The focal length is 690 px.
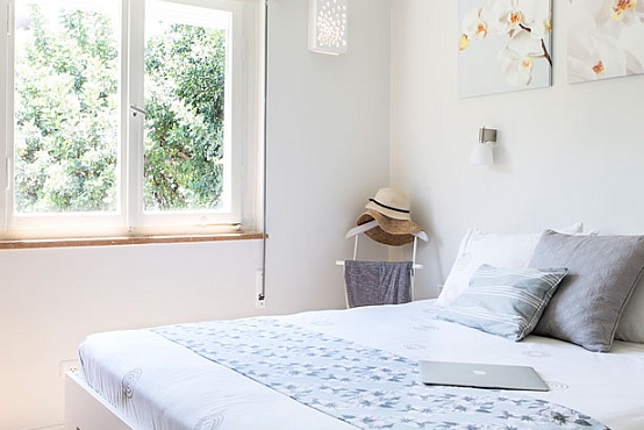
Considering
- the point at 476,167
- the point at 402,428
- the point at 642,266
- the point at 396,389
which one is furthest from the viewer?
the point at 476,167

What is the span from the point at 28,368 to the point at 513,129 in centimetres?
257

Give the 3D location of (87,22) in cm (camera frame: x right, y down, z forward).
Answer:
(-113, -93, 326)

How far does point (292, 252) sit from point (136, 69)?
132 cm

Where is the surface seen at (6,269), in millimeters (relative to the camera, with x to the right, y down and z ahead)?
(-1387, 237, 2990)

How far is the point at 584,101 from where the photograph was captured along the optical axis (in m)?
3.19

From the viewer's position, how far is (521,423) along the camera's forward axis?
1615mm

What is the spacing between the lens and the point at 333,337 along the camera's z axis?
2.49m

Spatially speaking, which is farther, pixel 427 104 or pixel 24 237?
pixel 427 104

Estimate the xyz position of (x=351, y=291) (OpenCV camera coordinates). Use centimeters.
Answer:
(15, 40, 367)

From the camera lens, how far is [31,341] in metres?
3.07

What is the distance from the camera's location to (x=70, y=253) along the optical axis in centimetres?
316

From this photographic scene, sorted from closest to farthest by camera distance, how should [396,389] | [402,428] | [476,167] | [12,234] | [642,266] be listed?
[402,428] → [396,389] → [642,266] → [12,234] → [476,167]

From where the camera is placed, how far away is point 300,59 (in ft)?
12.7

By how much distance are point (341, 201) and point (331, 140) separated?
0.37 metres

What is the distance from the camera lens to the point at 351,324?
2.72m

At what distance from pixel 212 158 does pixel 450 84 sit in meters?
1.37

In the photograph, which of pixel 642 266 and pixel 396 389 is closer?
pixel 396 389

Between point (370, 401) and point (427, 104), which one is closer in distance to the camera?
point (370, 401)

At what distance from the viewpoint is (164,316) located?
3473 millimetres

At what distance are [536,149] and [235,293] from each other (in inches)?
67.0

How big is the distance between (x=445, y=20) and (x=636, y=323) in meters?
2.03

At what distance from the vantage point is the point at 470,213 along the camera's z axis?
3750 mm
